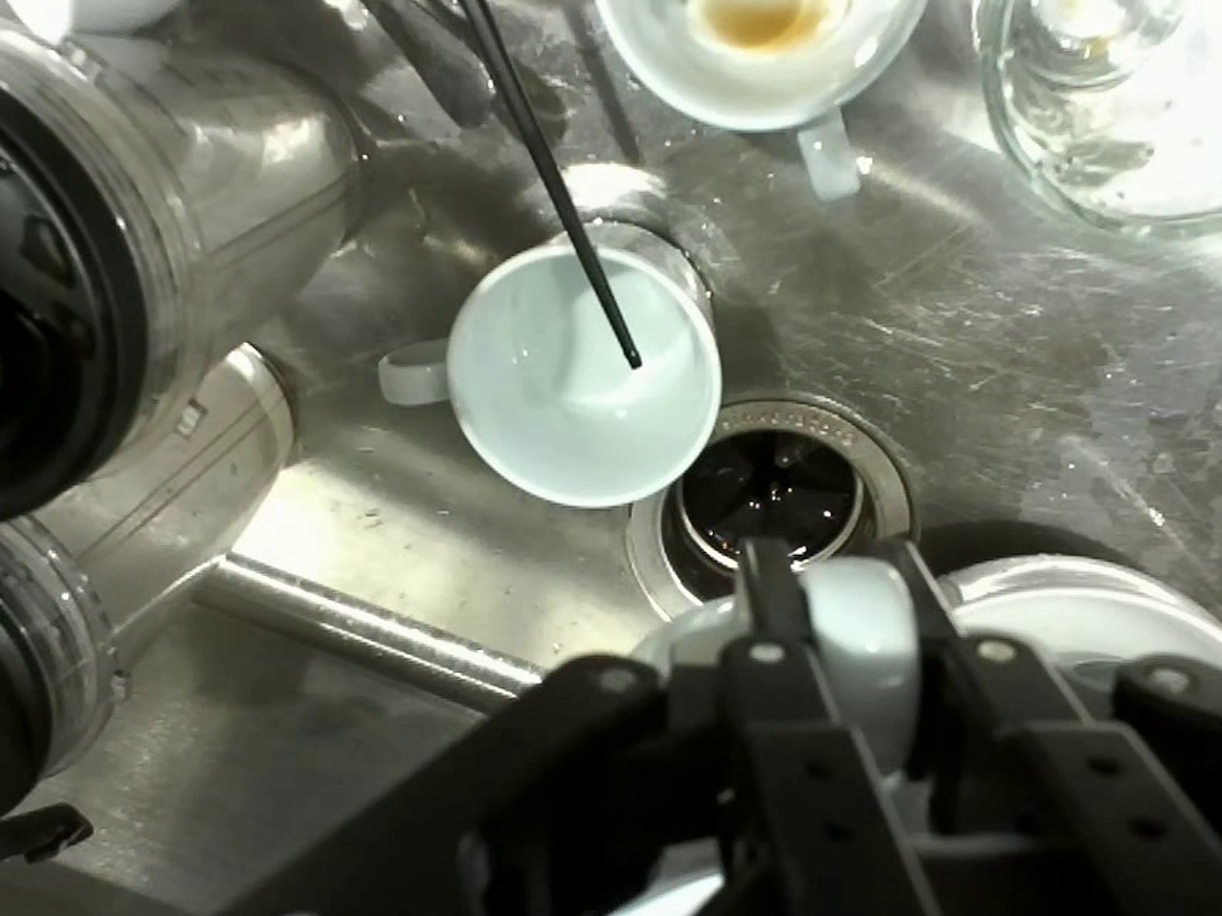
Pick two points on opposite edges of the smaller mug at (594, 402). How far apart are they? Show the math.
Physical span ~ 8.7 cm
Edge pixels: (492, 273), (662, 487)
Apparent span = sqrt((662 - 492)**2 + (487 - 273)**2) = 273 px
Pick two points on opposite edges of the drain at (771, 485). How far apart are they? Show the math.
Physical span ~ 10.8 cm
Edge pixels: (628, 537), (879, 447)
Apparent span = sqrt((879 - 628)**2 + (537 - 447)**2) = 267 px
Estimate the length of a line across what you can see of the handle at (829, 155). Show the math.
Physical span ~ 2.3 cm
Edge pixels: (818, 122), (843, 197)
Apparent span = sqrt((843 - 818)**2 + (197 - 122)**2) = 79 px
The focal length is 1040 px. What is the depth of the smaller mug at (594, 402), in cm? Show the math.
Distance from the camera = focal length * physical span / apparent span = 1040 * 8.7 / 273 = 33.1 cm
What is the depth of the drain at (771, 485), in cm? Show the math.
Distance from the camera = focal length * physical span / apparent span = 1040 * 10.8 / 267 = 42.1 cm
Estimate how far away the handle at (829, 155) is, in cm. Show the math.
Distance from the camera = focal length * physical span / apparent span = 1040 * 2.3 / 79 = 30.3 cm
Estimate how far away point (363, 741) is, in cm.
42.1
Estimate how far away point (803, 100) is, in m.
0.29
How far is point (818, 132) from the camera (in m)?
0.29
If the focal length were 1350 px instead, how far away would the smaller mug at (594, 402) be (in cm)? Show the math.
Distance from the camera = focal length * physical span / apparent span = 1350 * 8.7 / 273 = 43.0 cm
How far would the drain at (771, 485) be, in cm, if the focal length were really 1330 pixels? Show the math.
Distance from the camera = focal length * physical span / apparent span = 1330 * 10.8 / 267 = 53.8 cm
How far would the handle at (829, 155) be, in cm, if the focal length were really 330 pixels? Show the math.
Distance from the camera = focal length * physical span / apparent span = 330 * 2.3 / 79 = 9.6 cm
